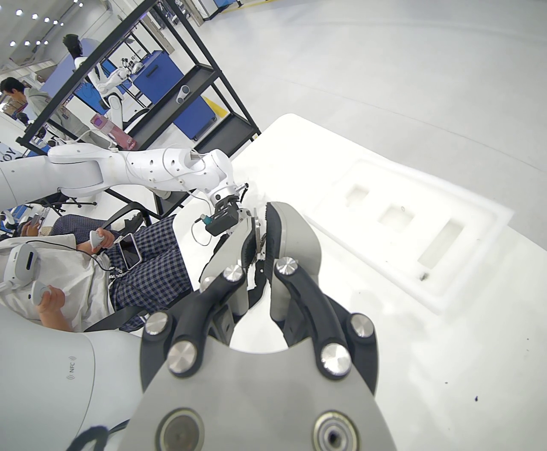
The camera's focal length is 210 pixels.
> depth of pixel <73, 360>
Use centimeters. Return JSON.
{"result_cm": 31.7}
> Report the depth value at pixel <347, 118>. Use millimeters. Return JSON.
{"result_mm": 1367}
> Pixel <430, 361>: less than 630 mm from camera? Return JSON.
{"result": true}
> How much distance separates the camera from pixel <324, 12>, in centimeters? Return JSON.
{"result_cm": 228.4}
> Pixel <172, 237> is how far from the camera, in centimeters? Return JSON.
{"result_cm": 84.7}
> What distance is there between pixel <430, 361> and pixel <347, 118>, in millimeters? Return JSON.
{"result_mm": 1433}
